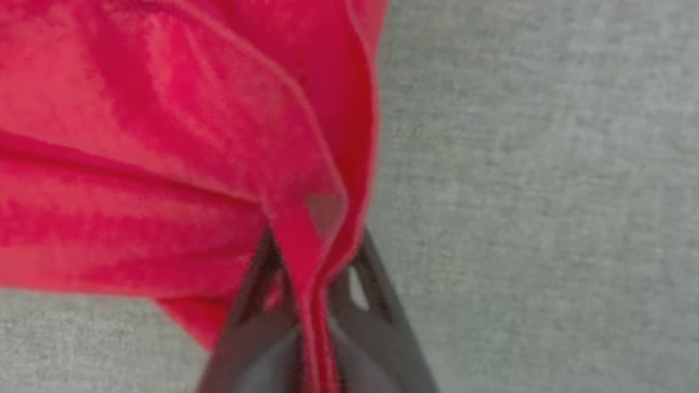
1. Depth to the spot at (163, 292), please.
5.0 in.
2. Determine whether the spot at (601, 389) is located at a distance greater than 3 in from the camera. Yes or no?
Yes.
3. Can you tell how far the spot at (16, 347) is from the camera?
5.5 in.
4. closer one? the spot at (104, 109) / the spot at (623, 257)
The spot at (104, 109).
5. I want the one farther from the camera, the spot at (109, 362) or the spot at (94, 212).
The spot at (109, 362).
